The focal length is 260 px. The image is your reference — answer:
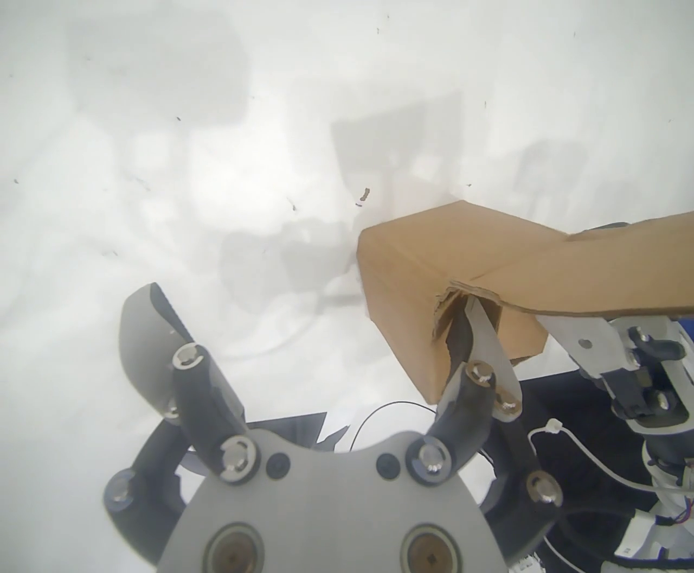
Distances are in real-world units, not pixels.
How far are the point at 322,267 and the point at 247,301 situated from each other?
0.05 metres

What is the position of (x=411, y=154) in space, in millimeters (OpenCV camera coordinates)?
(45, -80, 155)

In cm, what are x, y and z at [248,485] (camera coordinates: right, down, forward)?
(-2.0, 4.4, 5.6)

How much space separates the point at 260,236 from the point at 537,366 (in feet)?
1.38

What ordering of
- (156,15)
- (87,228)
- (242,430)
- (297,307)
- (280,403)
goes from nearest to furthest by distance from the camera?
1. (242,430)
2. (156,15)
3. (87,228)
4. (297,307)
5. (280,403)

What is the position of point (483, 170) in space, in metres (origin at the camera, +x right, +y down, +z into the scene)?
(0.101, -0.080, 0.174)

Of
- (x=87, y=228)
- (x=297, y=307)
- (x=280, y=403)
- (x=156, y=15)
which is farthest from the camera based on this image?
(x=280, y=403)

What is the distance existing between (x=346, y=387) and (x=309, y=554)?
0.21 meters

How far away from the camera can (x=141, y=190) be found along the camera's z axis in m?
0.12

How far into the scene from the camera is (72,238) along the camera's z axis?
4.86 inches

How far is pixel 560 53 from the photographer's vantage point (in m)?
0.15

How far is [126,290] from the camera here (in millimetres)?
144

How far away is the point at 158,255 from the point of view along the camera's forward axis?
0.14 meters

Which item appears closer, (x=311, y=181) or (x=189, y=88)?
(x=189, y=88)

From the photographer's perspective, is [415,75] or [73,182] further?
[415,75]

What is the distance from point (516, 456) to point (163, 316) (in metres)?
0.12

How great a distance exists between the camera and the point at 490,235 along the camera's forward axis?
0.12 meters

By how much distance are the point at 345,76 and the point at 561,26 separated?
0.484 ft

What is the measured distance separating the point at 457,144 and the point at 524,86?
0.185ft

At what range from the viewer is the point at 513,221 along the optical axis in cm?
13.4

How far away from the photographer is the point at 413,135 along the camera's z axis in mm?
149

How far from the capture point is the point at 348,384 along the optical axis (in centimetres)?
24.8
